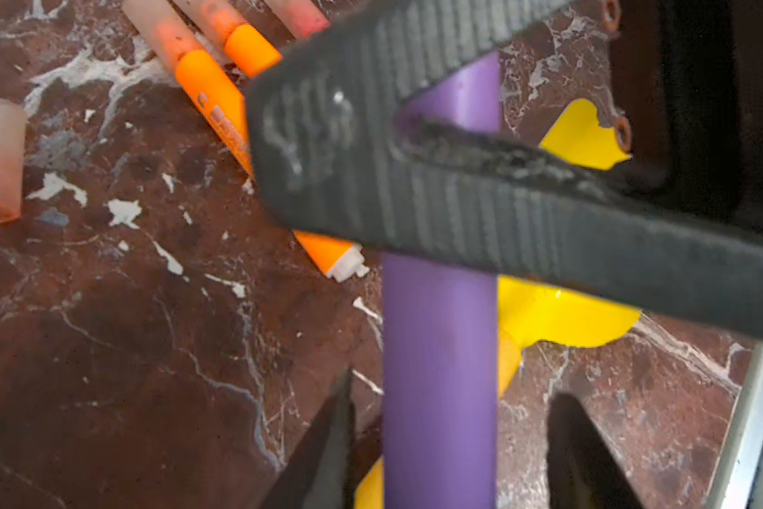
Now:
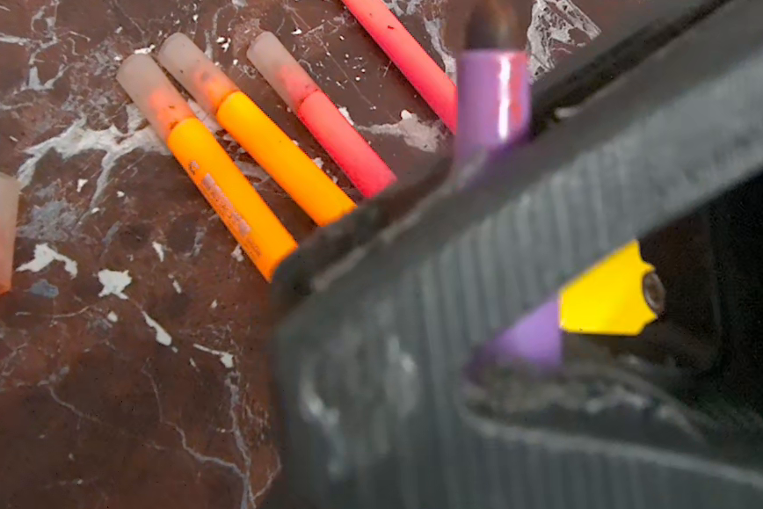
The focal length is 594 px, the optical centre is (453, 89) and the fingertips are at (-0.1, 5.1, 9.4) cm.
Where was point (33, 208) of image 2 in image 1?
[41, 137]
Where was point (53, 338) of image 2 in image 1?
[64, 265]
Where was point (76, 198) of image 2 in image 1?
[84, 128]
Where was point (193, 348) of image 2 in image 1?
[205, 278]
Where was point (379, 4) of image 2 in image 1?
out of view
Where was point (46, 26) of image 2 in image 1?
out of view
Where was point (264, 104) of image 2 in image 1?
[272, 37]
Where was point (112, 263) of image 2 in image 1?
[121, 193]
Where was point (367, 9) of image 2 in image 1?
out of view
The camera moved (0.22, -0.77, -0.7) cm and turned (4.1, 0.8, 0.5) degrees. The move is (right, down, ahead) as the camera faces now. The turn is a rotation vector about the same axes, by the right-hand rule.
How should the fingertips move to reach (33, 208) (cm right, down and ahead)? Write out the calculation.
In image 1: (41, 137)
Lens distortion: small, but non-square pixels can throw off triangulation
Depth ≈ 20.9 cm
Right of the camera ≈ -14.8 cm
Down from the camera ≈ 3.9 cm
Offset = (right, down, depth) - fingertips = (-14.8, 3.9, 20.9) - (-0.1, 5.1, 9.4) = (-14.7, -1.2, 11.5) cm
Between the fingers? no
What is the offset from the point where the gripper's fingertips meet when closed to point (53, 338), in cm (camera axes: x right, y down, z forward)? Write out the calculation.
In image 1: (64, 265)
Lens distortion: small, but non-square pixels can throw off triangulation
Depth ≈ 19.0 cm
Right of the camera ≈ -12.9 cm
Down from the camera ≈ 7.5 cm
Offset = (right, down, depth) - fingertips = (-12.9, 7.5, 19.0) - (-0.1, 5.1, 9.4) = (-12.8, 2.4, 9.6) cm
Between the fingers? no
